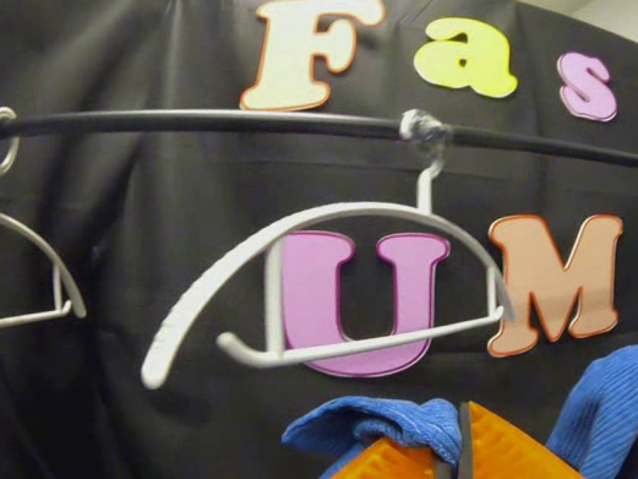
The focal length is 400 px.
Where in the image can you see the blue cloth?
(620, 407)

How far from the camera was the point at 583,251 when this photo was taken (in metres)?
0.642

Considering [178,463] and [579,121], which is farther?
[579,121]

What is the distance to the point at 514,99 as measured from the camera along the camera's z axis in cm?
69.9

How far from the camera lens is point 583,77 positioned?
28.00 inches

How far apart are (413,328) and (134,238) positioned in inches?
20.97

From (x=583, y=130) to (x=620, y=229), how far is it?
27.8 cm

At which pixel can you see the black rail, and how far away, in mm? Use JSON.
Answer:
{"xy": [222, 123], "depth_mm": 265}

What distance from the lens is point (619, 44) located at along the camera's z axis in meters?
0.732

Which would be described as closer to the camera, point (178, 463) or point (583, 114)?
point (178, 463)

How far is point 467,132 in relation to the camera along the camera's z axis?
286mm

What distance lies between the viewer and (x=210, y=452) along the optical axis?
0.629m

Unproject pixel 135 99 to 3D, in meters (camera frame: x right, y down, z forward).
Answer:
(-0.373, -0.279, 0.648)

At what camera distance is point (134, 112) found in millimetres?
256

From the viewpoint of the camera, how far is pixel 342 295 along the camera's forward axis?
68.0cm

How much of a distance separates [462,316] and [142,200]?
0.628 m

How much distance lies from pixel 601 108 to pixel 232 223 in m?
0.877

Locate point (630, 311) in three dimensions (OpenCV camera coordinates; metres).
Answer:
(0.660, 0.197, 0.643)
